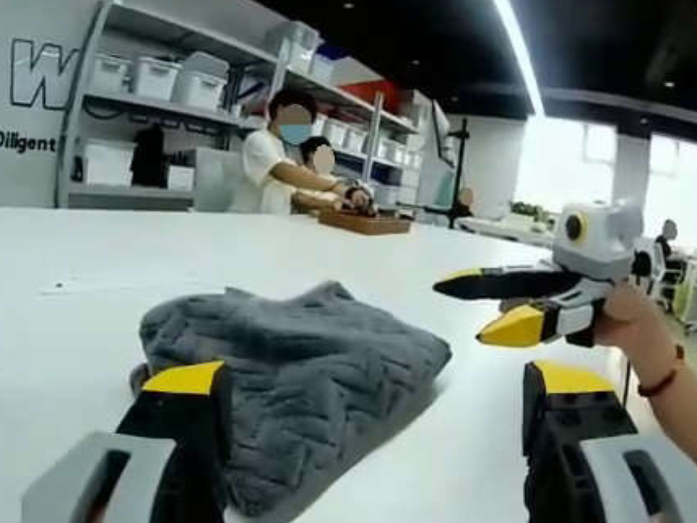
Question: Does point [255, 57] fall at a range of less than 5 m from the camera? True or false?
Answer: true

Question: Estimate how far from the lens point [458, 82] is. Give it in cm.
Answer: 458.4 cm

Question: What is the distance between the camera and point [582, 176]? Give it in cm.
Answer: 459.1 cm

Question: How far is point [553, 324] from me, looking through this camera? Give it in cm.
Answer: 21.6 cm

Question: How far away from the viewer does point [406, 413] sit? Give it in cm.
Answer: 27.1 cm

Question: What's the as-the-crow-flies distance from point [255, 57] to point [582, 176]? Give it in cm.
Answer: 516.3 cm

